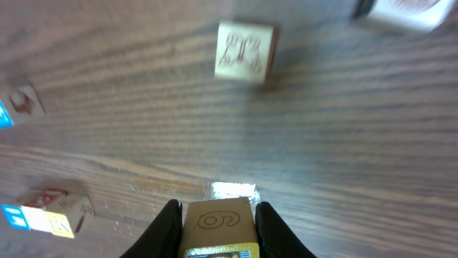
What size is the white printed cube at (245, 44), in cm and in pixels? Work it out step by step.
Real size ≈ 3.0 cm
Opposite edges: (242, 79), (247, 23)
Size in pixels = sqrt((247 - 242)^2 + (79 - 23)^2) = 56 px
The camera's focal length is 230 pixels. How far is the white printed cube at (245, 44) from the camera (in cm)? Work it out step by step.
Depth = focal length * real size / size in pixels = 230 * 3.0 / 56 = 12.3 cm
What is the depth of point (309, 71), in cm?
15.4
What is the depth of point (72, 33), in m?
0.189
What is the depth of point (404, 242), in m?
0.180
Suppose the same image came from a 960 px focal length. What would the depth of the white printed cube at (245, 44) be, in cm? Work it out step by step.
Depth = focal length * real size / size in pixels = 960 * 3.0 / 56 = 51.4 cm
